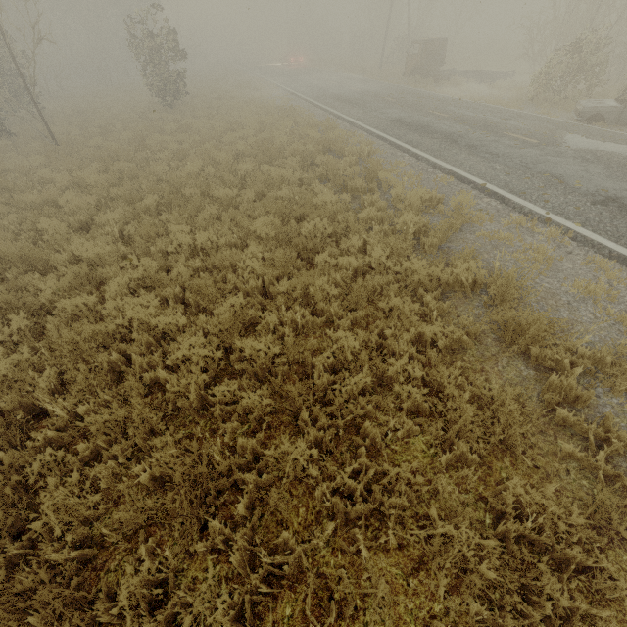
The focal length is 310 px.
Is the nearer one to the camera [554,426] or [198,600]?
[198,600]

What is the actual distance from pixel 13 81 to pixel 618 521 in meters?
30.0

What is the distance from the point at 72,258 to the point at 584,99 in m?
20.4

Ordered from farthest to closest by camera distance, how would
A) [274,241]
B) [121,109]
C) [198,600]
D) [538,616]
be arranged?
[121,109] > [274,241] > [198,600] > [538,616]

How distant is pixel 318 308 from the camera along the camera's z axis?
520cm

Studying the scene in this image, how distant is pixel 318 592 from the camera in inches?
109

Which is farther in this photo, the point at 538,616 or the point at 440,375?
the point at 440,375

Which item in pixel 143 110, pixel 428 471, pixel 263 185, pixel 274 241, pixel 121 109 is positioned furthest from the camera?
pixel 121 109

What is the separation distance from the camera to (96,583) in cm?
289

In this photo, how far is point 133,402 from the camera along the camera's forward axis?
3.60m

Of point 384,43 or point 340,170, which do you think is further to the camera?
point 384,43

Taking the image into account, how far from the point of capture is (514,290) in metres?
4.93

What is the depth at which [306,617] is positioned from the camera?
2.64 meters

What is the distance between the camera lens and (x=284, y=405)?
3760 millimetres

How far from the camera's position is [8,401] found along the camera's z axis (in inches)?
154

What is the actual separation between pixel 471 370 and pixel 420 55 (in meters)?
27.6

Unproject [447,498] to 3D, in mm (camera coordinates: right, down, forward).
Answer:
(1270, 1753, 2977)

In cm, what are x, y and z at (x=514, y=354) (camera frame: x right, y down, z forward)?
(281, 57, 438)

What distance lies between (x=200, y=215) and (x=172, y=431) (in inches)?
226

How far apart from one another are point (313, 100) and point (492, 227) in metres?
17.9

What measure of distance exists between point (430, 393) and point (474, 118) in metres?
14.4

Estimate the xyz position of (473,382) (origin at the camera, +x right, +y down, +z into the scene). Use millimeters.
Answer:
(2102, 906, 4113)

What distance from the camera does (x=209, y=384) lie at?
14.7ft
